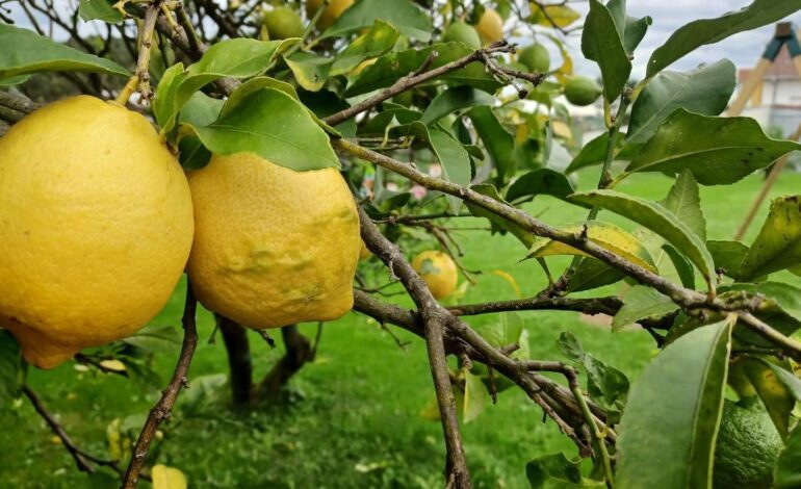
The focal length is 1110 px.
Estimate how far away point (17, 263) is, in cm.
45.2
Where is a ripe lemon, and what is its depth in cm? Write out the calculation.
Pixel: (272, 242)
Opposite edges: (190, 172), (349, 309)
Apparent span = sqrt((349 - 190)**2 + (309 - 172)**2) = 210 px
Actual span ~ 9.7 cm
Distance = focal length * actual span / apparent span = 1110 * 9.7 / 210 = 51.3 cm
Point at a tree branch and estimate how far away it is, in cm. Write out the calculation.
Pixel: (66, 438)
Opposite edges: (22, 386), (118, 472)
Apparent span = sqrt((118 - 22)**2 + (472 - 386)**2) = 129 px
Actual span ~ 10.6 cm
Distance = focal length * actual span / apparent span = 1110 * 10.6 / 129 = 91.2 cm
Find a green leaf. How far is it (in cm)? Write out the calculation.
Pixel: (269, 132)
Opposite edges: (184, 124), (330, 145)
Apparent span = sqrt((330 - 184)**2 + (145 - 124)**2) = 148 px
Actual span ~ 6.1 cm
Distance = focal length * actual span / apparent span = 1110 * 6.1 / 148 = 45.8 cm
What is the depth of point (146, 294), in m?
0.477
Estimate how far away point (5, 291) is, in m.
0.458
